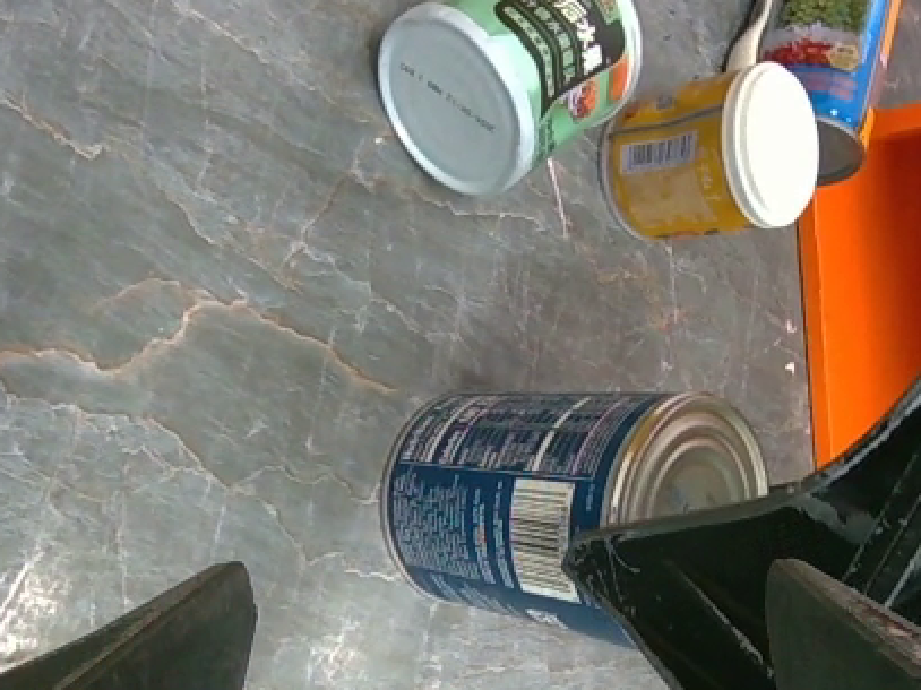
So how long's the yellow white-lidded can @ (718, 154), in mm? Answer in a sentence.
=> The real-world length of the yellow white-lidded can @ (718, 154) comes to approximately 93 mm.
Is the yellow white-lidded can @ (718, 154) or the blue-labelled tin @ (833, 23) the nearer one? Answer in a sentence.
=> In this photo, of the yellow white-lidded can @ (718, 154) and the blue-labelled tin @ (833, 23), the one closer to the camera is the yellow white-lidded can.
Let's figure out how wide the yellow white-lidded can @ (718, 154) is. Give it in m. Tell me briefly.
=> Width-wise, the yellow white-lidded can @ (718, 154) comes in at 0.061 m.
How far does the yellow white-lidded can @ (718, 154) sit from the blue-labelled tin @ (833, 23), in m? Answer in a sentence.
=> From the blue-labelled tin @ (833, 23) to the yellow white-lidded can @ (718, 154) it is 0.153 m.
